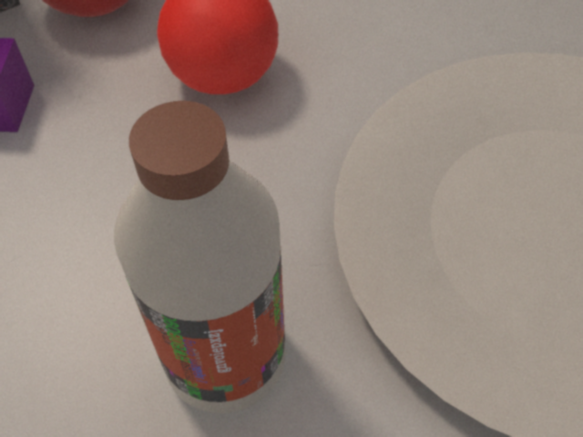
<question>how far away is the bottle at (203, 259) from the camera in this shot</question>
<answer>About 244 millimetres.</answer>
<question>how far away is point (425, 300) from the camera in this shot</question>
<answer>About 367 millimetres.</answer>
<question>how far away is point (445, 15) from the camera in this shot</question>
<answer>About 500 millimetres.</answer>
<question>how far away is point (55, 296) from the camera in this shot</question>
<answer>About 382 millimetres.</answer>
